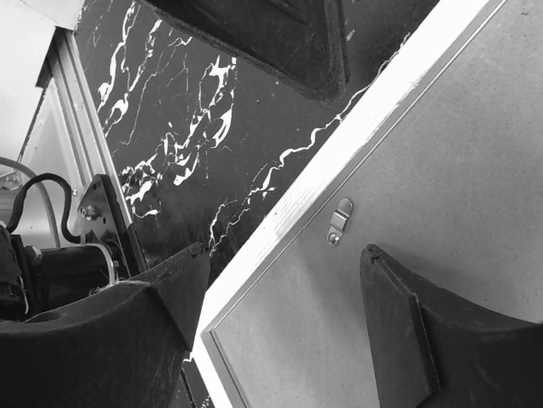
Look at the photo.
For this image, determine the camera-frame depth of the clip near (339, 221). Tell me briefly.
Around 0.166 meters.

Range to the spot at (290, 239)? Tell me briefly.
Somewhere near 0.187 meters.

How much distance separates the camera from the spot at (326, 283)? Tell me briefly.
The depth is 0.173 meters.

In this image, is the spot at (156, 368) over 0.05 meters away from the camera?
yes

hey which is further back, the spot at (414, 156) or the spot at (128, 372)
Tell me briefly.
That's the spot at (414, 156).

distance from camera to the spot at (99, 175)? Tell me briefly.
About 0.366 meters.

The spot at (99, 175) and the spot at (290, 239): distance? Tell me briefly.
About 0.254 meters, straight-line.

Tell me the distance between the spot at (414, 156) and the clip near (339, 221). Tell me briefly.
Looks like 0.044 meters.

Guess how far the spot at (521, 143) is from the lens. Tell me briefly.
It's about 0.117 meters away.

